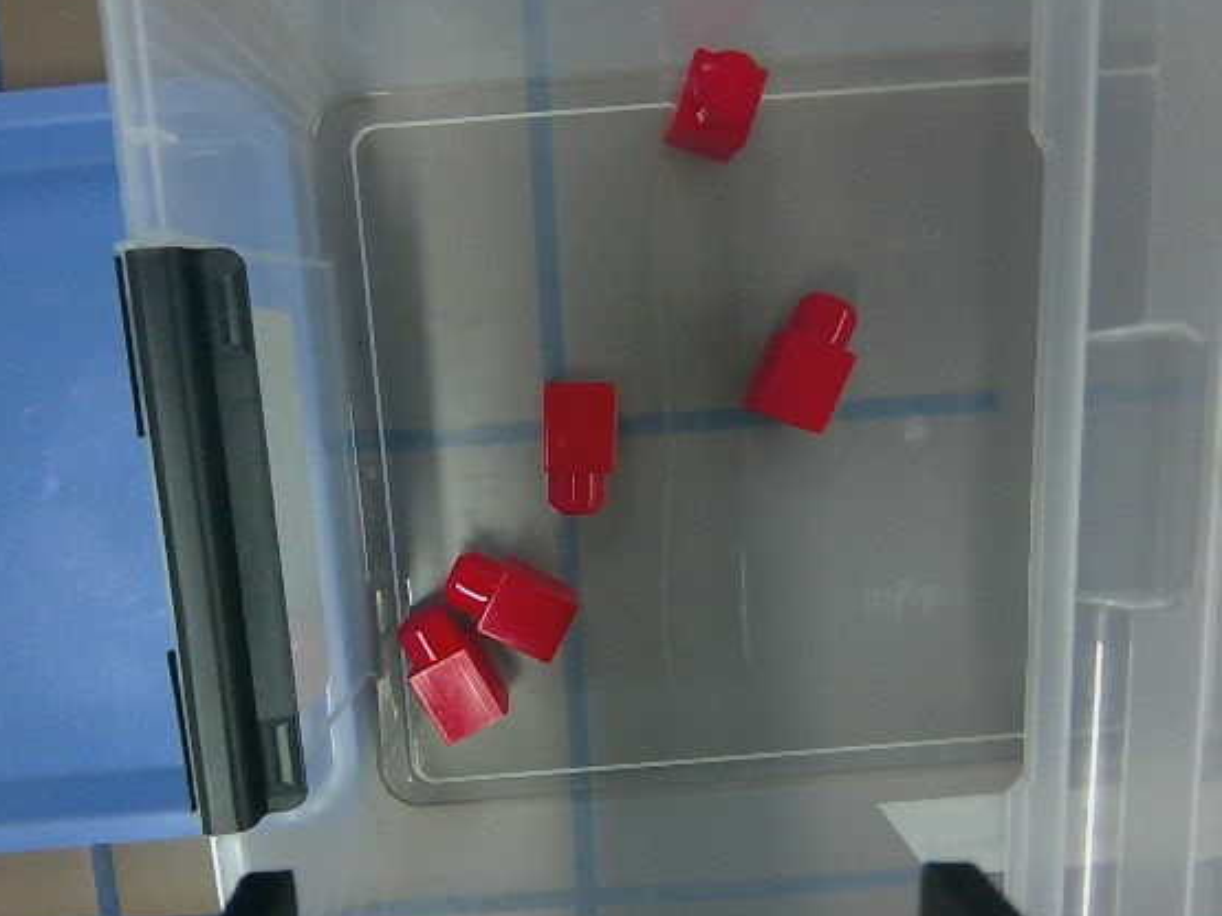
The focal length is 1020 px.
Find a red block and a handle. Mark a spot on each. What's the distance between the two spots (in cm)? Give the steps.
Red block: pixel (525, 606), depth ≈ 44.0 cm
Handle: pixel (181, 296), depth ≈ 28.8 cm
Difference across the image ≈ 14.0 cm
Depth difference = 44.0 − 28.8 = 15.2 cm
Distance = √(difference across the image² + depth difference²) = √(14.0² + 15.2²) = 20.7 cm
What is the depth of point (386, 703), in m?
0.484
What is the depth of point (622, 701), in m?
0.485
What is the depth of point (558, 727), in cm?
48.7
